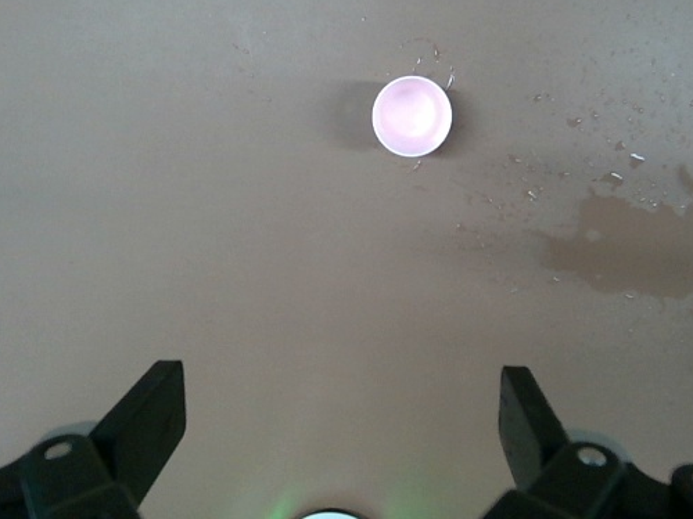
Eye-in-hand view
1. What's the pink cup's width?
7.8 cm.
